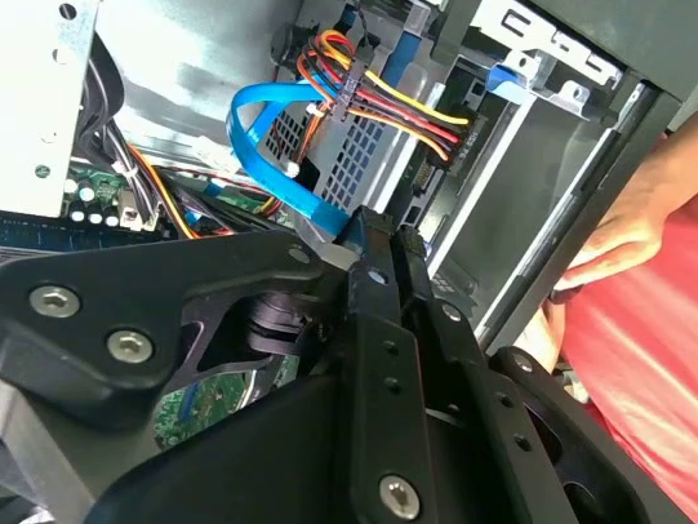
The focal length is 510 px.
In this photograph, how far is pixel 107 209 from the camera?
0.29m

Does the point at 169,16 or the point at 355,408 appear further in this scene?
the point at 169,16

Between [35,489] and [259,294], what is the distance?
0.175 ft

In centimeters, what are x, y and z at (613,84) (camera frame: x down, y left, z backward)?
(-7.0, -10.5, -20.3)

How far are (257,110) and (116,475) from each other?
0.27 meters

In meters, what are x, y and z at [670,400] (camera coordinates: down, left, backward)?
(0.169, -0.391, -0.615)

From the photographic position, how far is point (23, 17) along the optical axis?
11.3 cm

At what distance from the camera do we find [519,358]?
123mm

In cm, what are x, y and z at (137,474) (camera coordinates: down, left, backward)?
(2.6, 2.6, -6.1)

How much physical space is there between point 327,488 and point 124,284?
0.147ft

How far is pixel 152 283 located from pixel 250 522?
1.67 inches

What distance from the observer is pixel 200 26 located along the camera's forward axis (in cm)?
27.9

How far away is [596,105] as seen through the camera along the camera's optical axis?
0.21 meters

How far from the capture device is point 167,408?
410 mm

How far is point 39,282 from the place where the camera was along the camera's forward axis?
0.07 m

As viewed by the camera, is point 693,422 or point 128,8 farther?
point 693,422

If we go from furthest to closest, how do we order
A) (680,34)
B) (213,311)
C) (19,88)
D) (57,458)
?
(680,34) > (19,88) > (213,311) > (57,458)

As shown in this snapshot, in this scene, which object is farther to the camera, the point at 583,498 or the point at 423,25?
the point at 423,25

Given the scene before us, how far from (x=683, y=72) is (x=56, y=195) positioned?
0.23 metres

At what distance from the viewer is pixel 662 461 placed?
2.169ft

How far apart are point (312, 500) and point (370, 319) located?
39mm

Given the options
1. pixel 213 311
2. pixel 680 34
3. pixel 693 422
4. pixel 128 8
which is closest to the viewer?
pixel 213 311

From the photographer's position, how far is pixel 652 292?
0.62 m
